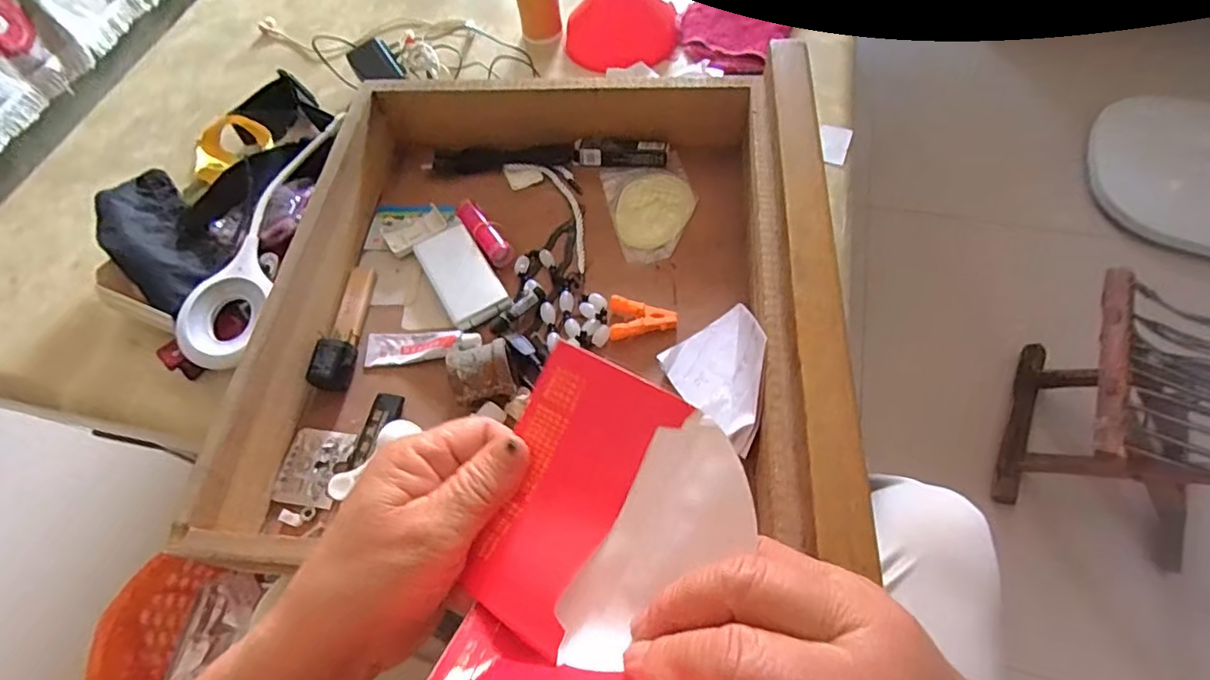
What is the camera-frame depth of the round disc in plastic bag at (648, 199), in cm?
54.8
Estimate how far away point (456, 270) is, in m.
0.508
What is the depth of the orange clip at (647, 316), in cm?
47.7
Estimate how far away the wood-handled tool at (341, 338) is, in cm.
49.7
